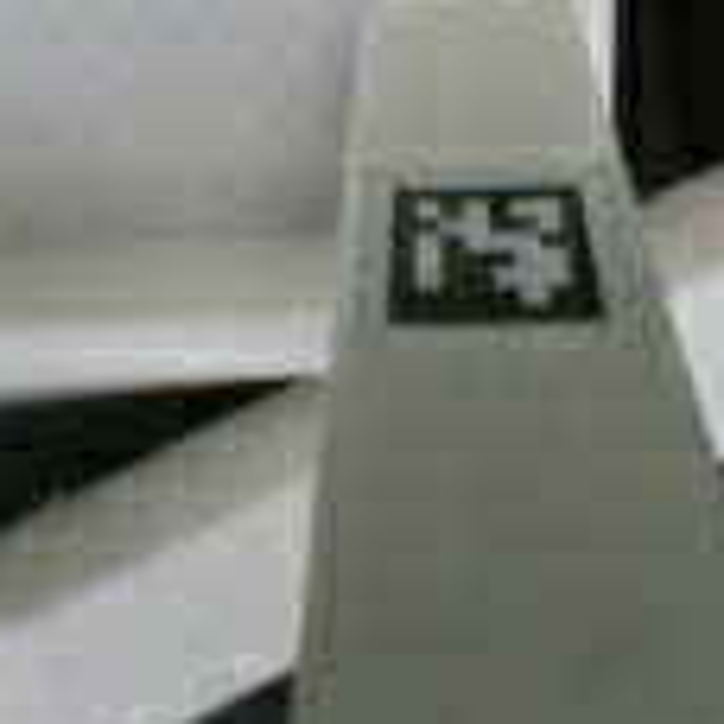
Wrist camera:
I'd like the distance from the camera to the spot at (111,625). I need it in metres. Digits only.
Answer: 0.194
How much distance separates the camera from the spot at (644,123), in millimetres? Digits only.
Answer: 193
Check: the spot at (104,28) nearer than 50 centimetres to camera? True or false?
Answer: true
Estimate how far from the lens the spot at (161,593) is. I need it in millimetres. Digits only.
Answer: 192
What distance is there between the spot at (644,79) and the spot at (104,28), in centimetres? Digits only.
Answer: 10.5
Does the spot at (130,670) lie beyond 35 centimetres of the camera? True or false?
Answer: false
